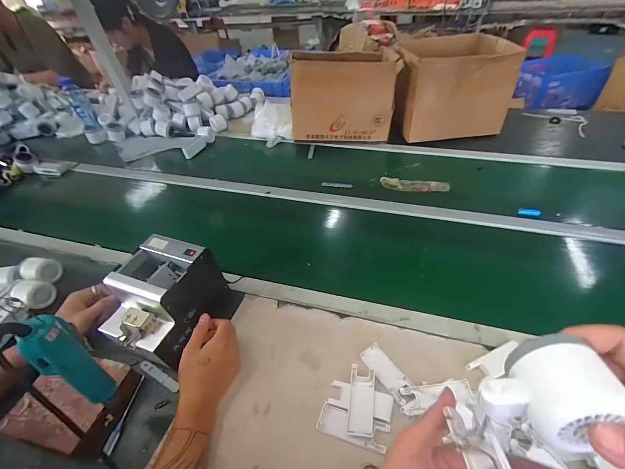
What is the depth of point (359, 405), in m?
0.461
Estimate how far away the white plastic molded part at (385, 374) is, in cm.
50.3
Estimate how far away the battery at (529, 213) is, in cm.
77.6
